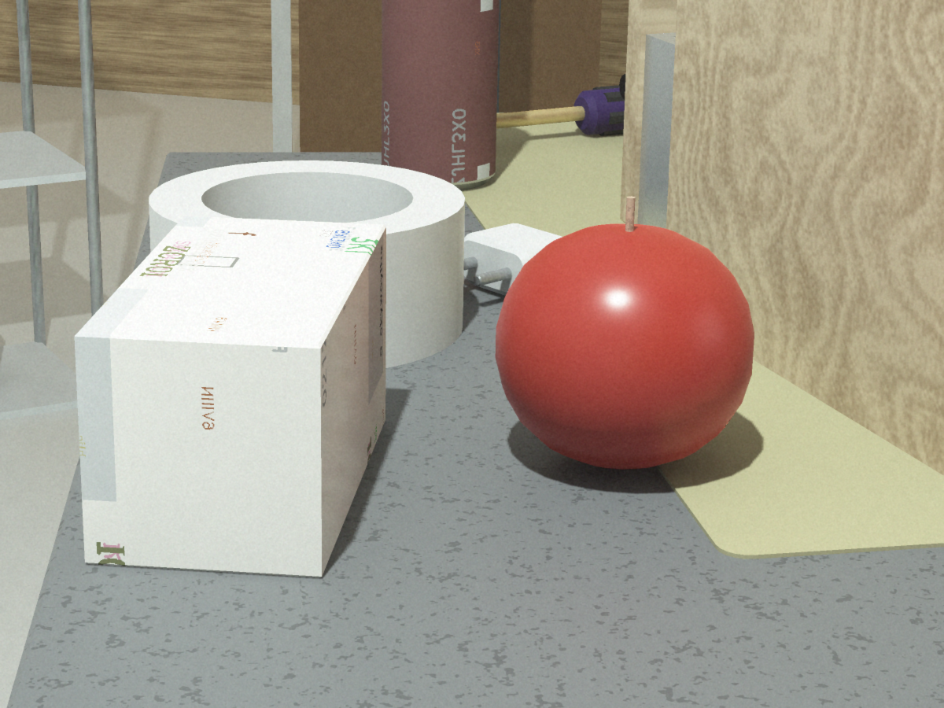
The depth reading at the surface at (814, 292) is sixty-eight centimetres.
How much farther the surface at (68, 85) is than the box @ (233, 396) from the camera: four hundred nine centimetres.
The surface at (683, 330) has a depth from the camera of fifty-nine centimetres.
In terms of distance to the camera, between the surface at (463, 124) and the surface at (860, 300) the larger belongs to the surface at (463, 124).
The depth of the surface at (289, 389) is fifty-three centimetres.
